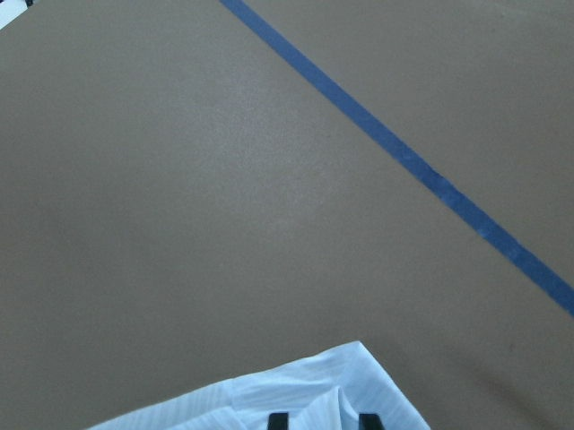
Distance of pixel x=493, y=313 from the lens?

0.188 m.

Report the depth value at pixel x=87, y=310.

0.213 m.

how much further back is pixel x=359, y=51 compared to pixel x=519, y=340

0.057 m.

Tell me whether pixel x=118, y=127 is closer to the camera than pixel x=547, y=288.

No.

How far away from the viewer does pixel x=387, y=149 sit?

0.219 m.

